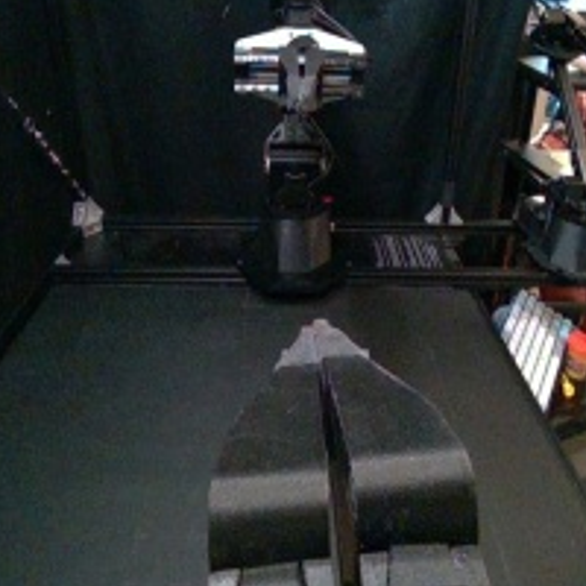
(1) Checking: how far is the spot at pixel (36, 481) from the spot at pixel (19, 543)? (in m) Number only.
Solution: 0.057
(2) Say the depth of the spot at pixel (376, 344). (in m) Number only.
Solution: 0.663
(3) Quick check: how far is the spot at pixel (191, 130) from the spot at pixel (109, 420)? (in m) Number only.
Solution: 0.525
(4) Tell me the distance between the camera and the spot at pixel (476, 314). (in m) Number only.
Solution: 0.715
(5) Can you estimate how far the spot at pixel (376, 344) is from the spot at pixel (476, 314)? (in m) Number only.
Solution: 0.178
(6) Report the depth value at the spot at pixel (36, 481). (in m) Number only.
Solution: 0.492
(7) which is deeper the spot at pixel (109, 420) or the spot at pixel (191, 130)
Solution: spot at pixel (191, 130)
